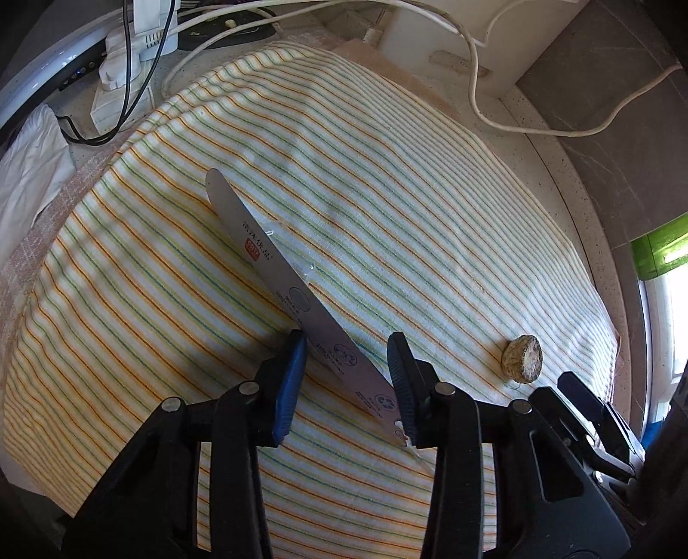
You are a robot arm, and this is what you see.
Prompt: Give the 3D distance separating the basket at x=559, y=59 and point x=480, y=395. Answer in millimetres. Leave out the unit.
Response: Not found

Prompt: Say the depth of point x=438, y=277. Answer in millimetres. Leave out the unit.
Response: 164

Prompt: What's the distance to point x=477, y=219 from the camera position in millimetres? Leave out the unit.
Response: 191

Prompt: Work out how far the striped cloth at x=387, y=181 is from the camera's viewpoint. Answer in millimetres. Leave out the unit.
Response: 170

